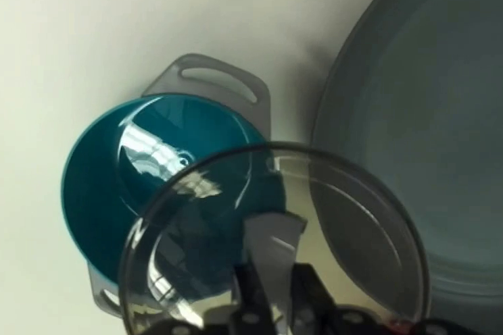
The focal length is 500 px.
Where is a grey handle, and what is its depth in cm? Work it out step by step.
Position in the image: (172, 83)
Edge pixels: (164, 71), (270, 109)
Span in the image = √((270 - 164)² + (109 - 71)²) = 113 px
Actual span ≈ 5.1 cm
Depth = focal length · actual span / span in the image = 500 · 5.1 / 113 = 22.6 cm
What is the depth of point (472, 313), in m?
0.315
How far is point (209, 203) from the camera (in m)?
0.181
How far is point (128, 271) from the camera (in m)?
0.184
